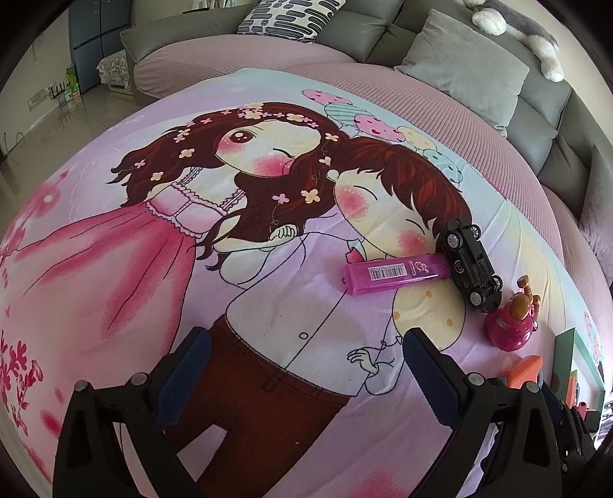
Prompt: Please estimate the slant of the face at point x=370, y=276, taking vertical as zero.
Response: 83 degrees

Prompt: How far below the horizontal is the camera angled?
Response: 58 degrees

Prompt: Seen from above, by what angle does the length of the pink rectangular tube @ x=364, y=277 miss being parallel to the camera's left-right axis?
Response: 10 degrees

